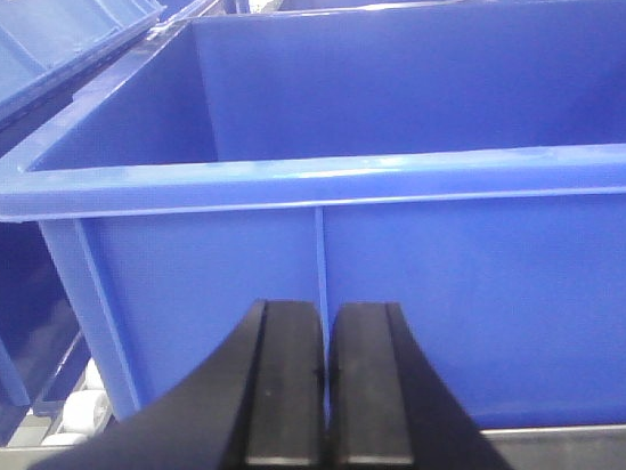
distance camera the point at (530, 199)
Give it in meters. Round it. 0.23 m
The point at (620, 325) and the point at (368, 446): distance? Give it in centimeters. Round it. 23 cm
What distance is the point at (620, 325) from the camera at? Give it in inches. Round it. 10 in
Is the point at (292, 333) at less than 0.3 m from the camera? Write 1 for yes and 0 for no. 1
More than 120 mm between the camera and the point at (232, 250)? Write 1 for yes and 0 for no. 1
